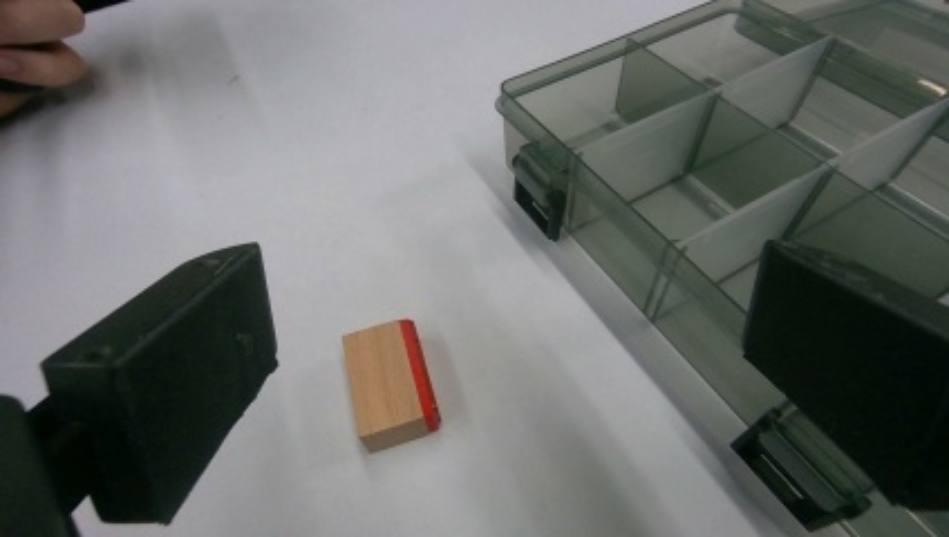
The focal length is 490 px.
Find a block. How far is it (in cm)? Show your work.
Position in the image: (390, 385)
Edges: (372, 326), (403, 441)
Apparent size = √((403 - 372)² + (441 - 326)²) = 119 px
Real size ≈ 3.7 cm
Depth = focal length × real size / apparent size = 490 × 3.7 / 119 = 15.2 cm
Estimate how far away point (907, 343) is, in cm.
6.0
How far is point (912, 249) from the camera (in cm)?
14.0
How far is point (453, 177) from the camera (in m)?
0.22
